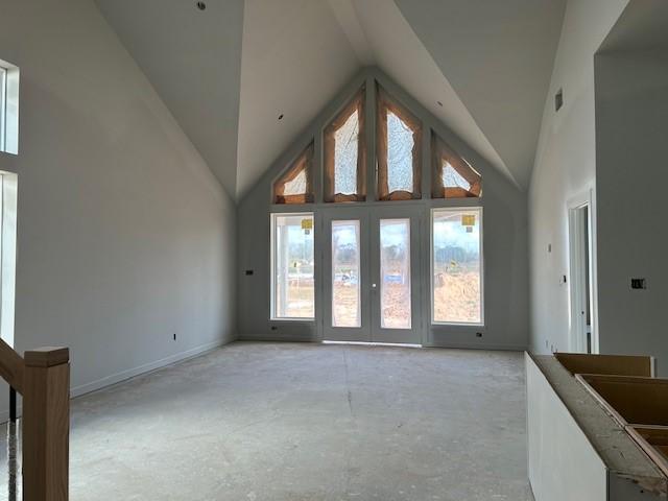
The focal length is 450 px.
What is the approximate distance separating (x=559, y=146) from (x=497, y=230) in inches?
96.3

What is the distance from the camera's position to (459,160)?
7125mm

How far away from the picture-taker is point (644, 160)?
3.36 meters

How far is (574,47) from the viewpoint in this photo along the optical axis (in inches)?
154

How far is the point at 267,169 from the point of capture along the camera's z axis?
7.84 metres

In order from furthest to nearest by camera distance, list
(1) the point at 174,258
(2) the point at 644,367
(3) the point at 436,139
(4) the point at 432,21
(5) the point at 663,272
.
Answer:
(3) the point at 436,139
(1) the point at 174,258
(4) the point at 432,21
(5) the point at 663,272
(2) the point at 644,367

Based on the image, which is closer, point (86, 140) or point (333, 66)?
point (86, 140)

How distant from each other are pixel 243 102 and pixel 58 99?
214 cm

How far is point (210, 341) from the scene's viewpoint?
7004 mm

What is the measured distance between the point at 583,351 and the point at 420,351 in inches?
117

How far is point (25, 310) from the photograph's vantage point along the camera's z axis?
3873 mm

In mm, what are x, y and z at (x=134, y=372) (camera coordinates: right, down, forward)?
(-2316, 1409, 5258)

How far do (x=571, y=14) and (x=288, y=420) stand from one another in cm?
424

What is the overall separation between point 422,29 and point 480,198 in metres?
3.05

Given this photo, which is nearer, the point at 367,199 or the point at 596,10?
the point at 596,10

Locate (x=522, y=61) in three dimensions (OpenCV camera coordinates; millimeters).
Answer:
(1945, -1955, 4684)

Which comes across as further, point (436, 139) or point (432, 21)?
point (436, 139)

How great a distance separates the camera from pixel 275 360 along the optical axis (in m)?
6.18

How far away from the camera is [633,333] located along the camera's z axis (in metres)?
3.36

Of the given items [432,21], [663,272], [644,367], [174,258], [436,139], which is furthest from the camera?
[436,139]

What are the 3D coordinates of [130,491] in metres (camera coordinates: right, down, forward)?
(-1.16, 1.37, 2.59)

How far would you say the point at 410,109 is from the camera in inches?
286

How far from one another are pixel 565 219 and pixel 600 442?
361 centimetres
